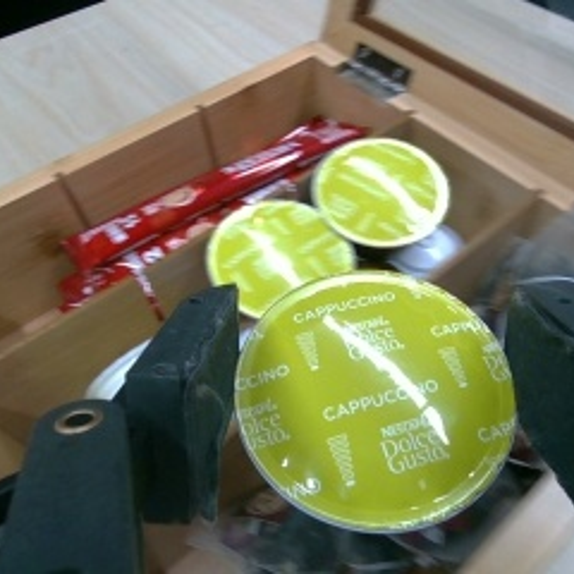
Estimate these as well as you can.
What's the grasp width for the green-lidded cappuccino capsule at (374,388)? 4.3 cm
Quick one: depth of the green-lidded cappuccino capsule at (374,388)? 8.0 cm
